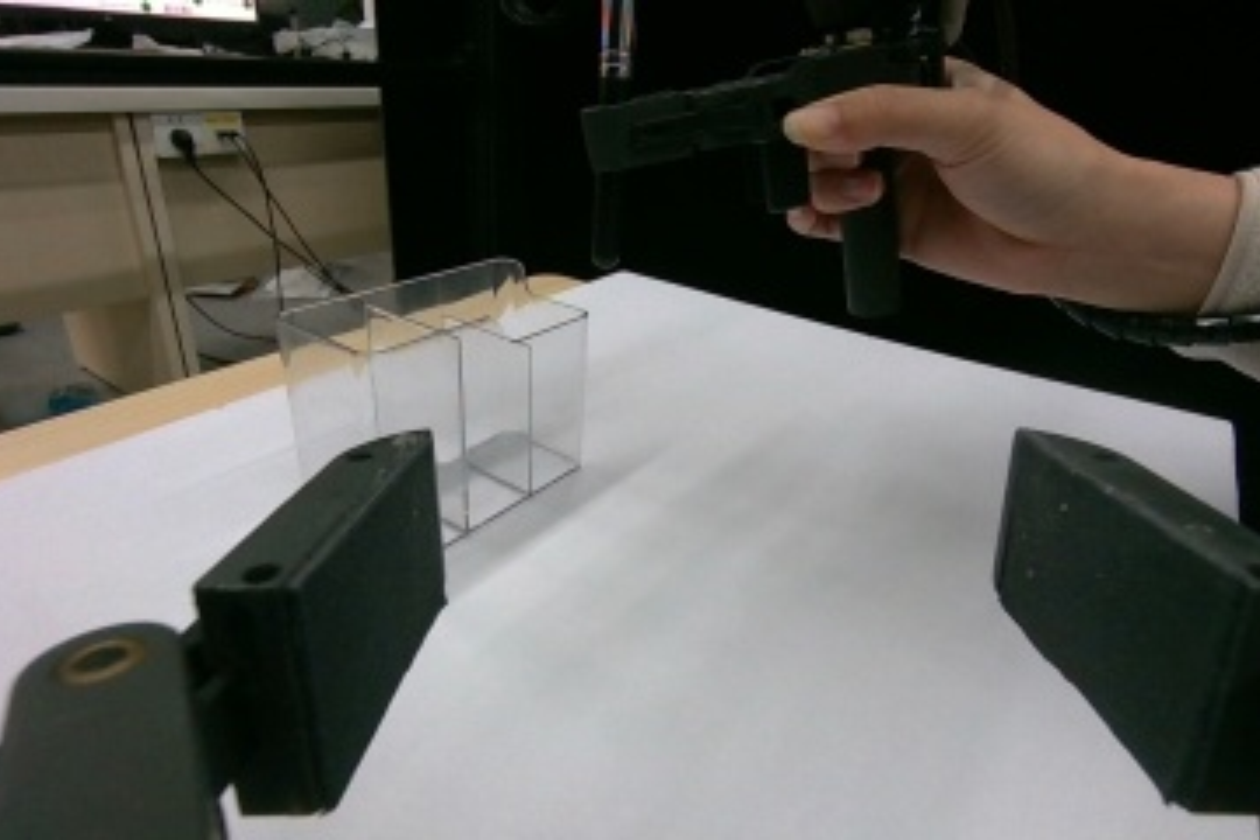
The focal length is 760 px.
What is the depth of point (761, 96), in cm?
27.6
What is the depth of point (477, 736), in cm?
24.8
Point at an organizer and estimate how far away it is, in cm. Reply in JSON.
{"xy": [446, 355], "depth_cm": 29.6}
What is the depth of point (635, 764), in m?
0.244
